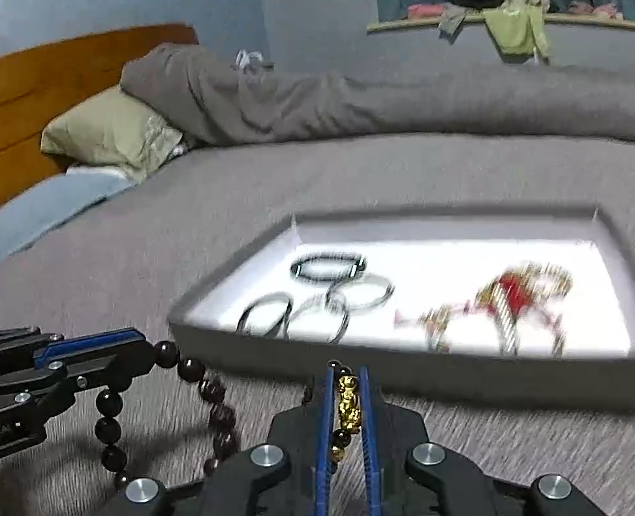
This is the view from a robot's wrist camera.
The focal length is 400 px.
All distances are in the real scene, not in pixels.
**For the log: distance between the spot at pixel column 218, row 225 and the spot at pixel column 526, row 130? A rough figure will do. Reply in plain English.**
~56 centimeters

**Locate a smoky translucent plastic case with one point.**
I'd need a view that shows the smoky translucent plastic case, and this one doesn't.

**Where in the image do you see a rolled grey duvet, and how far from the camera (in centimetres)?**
column 414, row 102, 76 centimeters

